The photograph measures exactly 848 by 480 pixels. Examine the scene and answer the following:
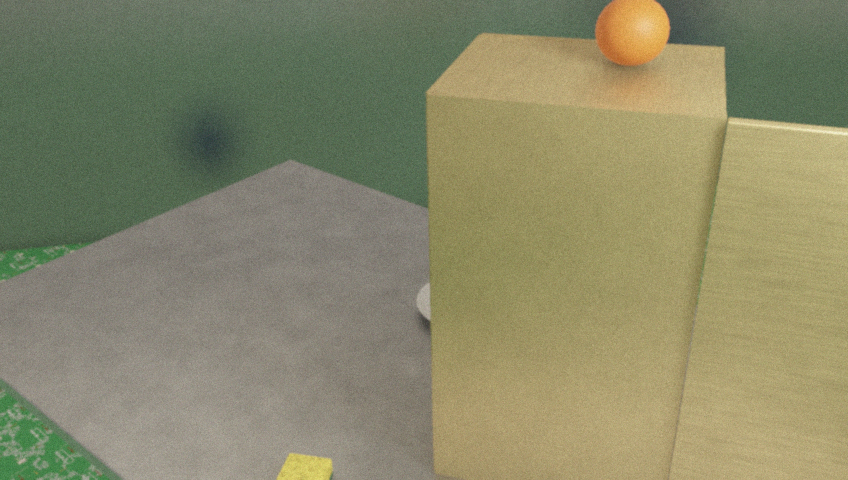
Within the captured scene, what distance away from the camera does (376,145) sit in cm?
360.2

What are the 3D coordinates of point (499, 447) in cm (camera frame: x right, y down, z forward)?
(9.8, 26.9, 106.8)

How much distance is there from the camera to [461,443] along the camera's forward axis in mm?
1085

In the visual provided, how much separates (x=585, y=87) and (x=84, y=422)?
0.879 metres

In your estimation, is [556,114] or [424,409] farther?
[424,409]

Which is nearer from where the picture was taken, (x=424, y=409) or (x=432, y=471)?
(x=432, y=471)

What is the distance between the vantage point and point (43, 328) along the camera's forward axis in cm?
144.9

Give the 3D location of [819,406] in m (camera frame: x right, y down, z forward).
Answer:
(0.424, 0.179, 0.886)

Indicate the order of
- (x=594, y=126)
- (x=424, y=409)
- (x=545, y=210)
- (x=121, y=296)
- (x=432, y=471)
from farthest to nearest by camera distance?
(x=121, y=296)
(x=424, y=409)
(x=432, y=471)
(x=545, y=210)
(x=594, y=126)

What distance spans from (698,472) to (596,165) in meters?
0.406

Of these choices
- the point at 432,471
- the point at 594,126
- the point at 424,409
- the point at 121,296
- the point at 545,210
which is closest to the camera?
the point at 594,126

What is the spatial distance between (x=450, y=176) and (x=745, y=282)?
32.7cm

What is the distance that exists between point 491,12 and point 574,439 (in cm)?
266.6

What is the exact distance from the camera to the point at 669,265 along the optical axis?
87.6cm

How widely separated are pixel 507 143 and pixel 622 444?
0.409 meters

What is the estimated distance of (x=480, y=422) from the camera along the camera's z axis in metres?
1.058

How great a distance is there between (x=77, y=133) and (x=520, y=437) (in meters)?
2.848

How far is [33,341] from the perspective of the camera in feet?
4.643

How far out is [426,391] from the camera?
1.276 m

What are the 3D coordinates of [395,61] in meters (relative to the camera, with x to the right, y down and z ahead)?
(-0.119, -0.744, 3.439)

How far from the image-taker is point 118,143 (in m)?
3.401

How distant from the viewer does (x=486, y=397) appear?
1.035m
